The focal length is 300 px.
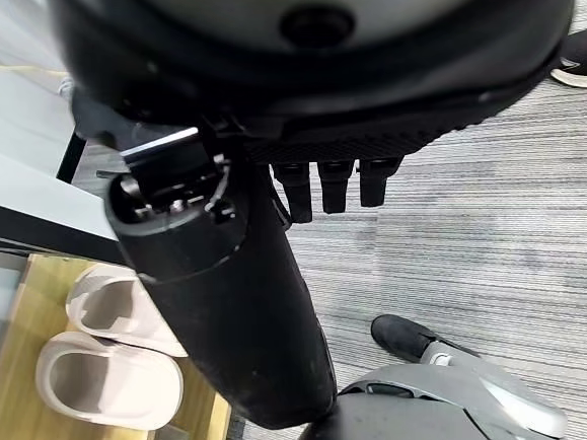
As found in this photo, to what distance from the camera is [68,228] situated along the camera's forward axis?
0.286 metres

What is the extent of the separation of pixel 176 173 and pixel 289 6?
0.034 meters

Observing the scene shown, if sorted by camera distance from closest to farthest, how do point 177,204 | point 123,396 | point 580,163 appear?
point 177,204 → point 123,396 → point 580,163

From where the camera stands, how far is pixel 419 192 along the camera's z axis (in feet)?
2.088

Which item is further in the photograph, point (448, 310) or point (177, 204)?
point (448, 310)

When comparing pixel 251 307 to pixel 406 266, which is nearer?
pixel 251 307

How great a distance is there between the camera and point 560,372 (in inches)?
18.62

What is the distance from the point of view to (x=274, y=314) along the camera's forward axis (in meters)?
0.070

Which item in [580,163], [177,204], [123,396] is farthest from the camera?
[580,163]

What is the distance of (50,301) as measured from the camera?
1.471 feet

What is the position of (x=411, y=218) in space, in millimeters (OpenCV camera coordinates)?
(241, -3, 625)

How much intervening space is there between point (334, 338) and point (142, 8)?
62.7cm

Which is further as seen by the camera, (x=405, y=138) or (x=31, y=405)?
(x=31, y=405)

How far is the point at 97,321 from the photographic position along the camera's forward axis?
14.67 inches

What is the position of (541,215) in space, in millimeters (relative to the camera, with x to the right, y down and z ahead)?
(449, -8, 548)

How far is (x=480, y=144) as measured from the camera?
0.621m

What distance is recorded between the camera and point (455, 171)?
2.044 ft

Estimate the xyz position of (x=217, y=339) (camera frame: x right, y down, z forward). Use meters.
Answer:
(-0.018, 0.028, 0.070)

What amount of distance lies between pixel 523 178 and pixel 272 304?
0.676 m

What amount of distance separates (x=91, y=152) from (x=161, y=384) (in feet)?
3.215

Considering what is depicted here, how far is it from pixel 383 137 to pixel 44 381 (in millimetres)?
483

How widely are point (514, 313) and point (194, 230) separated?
0.627 meters

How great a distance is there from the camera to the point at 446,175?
627 mm
